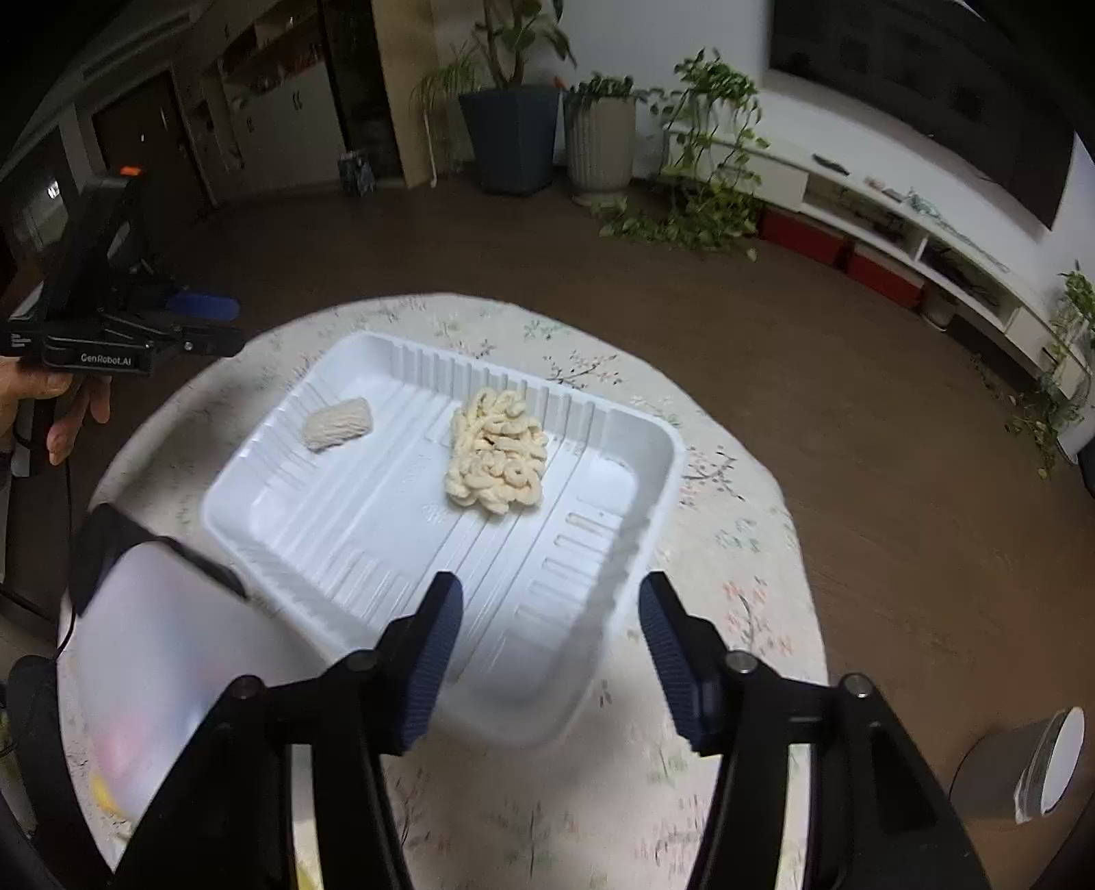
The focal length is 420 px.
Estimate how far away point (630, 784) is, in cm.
15.9
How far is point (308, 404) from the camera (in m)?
0.280
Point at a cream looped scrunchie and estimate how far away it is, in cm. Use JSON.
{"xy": [497, 459], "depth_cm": 22.2}
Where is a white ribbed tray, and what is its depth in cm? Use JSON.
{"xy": [616, 439], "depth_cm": 25.3}
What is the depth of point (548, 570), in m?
0.223
